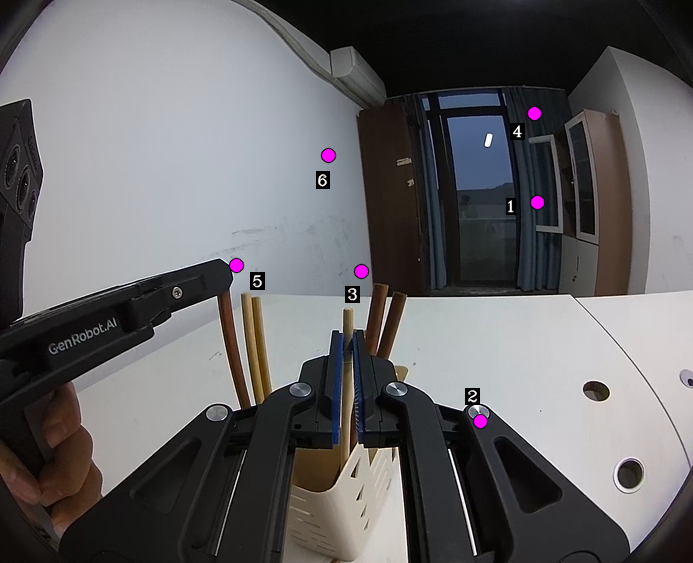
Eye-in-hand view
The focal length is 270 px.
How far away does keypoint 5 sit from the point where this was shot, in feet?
Around 3.3 feet.

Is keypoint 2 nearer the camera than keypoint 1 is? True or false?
True.

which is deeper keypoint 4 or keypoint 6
Keypoint 4.

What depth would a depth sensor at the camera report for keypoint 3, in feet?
Around 6.7 feet.

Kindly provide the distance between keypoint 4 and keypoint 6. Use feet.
Around 8.3 feet.

